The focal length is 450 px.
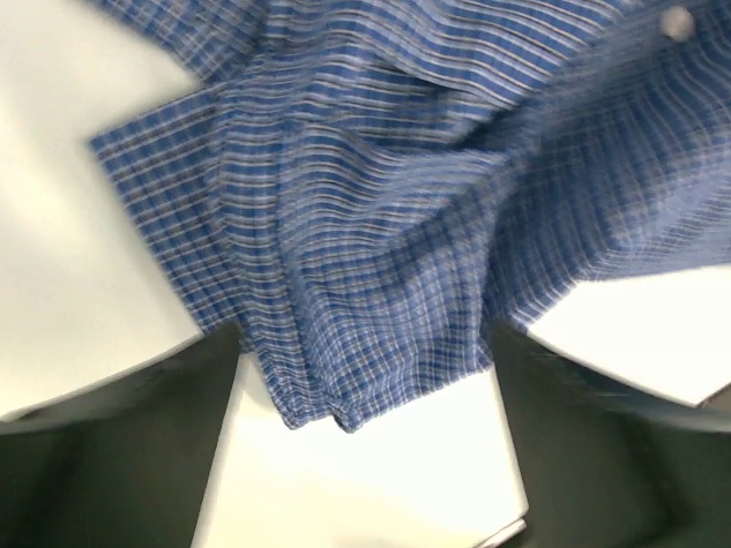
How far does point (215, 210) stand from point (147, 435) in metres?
0.118

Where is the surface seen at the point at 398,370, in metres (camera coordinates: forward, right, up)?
(0.225, 0.017, -0.048)

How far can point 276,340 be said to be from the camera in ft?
0.668

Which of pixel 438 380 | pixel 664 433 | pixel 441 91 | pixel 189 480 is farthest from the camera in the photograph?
pixel 438 380

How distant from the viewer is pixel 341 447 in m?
0.262

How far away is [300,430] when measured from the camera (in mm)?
250

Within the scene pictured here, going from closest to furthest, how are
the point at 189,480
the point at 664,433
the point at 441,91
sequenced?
the point at 664,433 < the point at 189,480 < the point at 441,91

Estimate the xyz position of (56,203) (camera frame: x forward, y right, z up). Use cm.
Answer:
(18.1, -12.5, 2.8)

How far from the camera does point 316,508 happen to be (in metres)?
0.271

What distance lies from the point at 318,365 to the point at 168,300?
7.5 cm

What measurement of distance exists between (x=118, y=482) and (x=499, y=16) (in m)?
0.194

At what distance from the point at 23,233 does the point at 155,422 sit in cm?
14.0

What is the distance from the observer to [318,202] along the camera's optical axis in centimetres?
18.5

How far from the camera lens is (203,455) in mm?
116

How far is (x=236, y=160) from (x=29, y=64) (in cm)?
8.0

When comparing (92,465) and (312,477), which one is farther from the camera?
(312,477)

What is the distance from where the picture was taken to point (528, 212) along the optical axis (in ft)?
0.690

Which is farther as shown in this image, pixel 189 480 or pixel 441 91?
pixel 441 91

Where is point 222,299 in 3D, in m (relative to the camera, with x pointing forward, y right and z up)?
(0.205, -0.065, -0.012)

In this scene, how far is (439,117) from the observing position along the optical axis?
0.597 feet

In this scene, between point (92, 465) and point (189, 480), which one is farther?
point (189, 480)

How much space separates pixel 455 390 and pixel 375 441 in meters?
0.057

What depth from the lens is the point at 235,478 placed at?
0.808 ft
